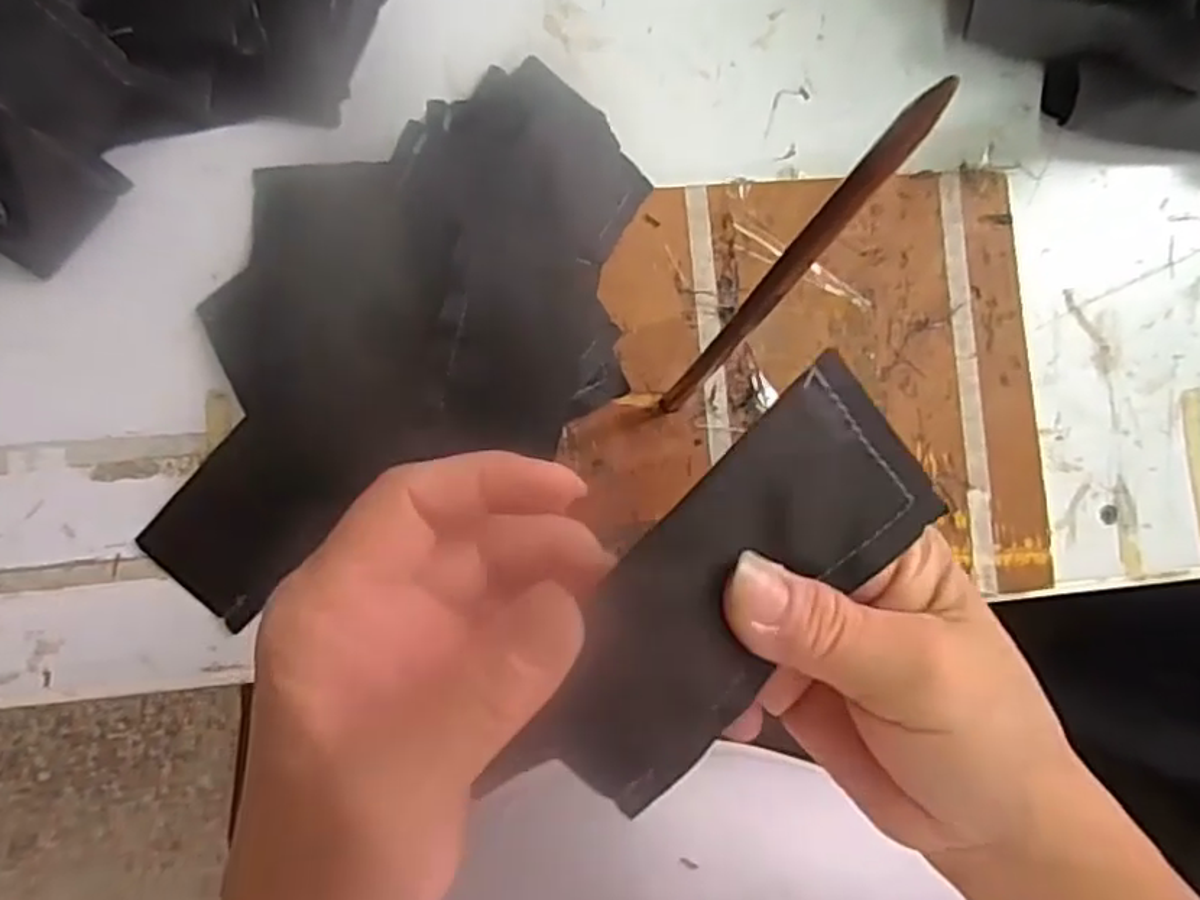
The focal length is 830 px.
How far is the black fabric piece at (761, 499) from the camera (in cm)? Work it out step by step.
Endpoints: (869, 396), (475, 794)
Actual span ≈ 13.6 cm
Apparent span = √((869 - 475)² + (794 - 396)²) = 560 px
Distance = focal length · actual span / apparent span = 830 · 13.6 / 560 = 20.2 cm
